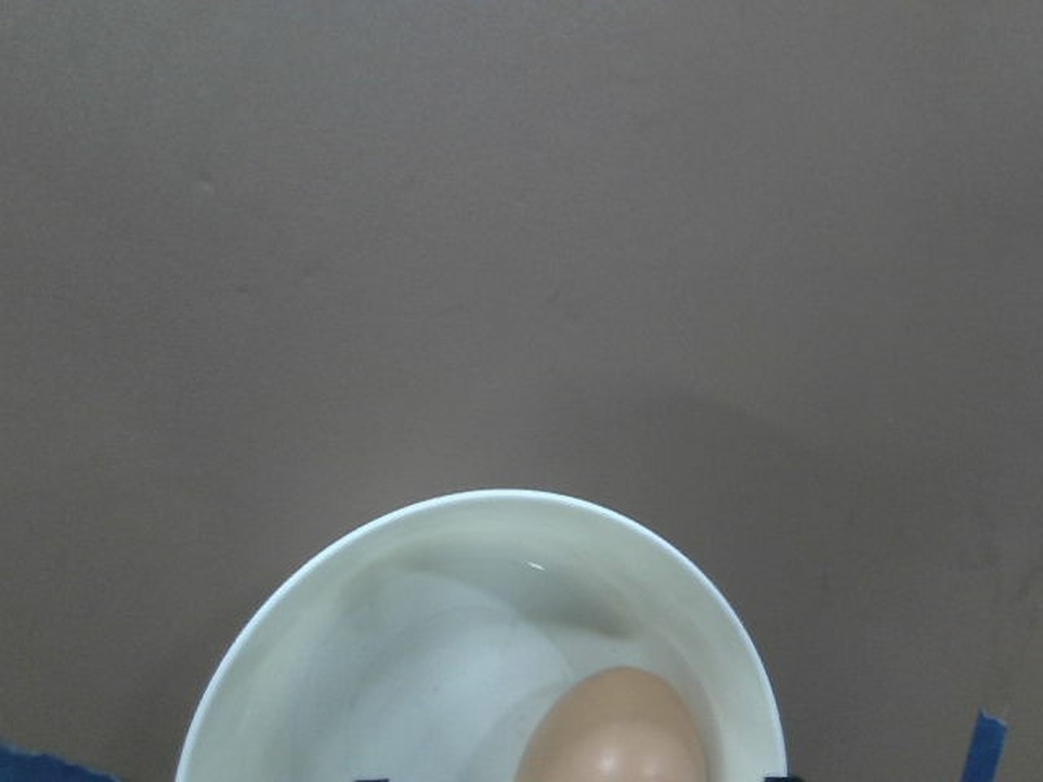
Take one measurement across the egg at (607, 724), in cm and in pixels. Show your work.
True size ~ 3.5 cm
Edge pixels: (541, 724), (695, 724)
Size in pixels = 695 - 541 = 154 px
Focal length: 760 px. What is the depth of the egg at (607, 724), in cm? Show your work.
Distance = focal length * true size / size in pixels = 760 * 3.5 / 154 = 17.3 cm
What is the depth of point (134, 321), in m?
0.18
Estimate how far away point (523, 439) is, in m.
0.19
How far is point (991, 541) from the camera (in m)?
0.22
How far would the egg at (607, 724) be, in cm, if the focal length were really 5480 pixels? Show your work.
Distance = focal length * true size / size in pixels = 5480 * 3.5 / 154 = 124.5 cm
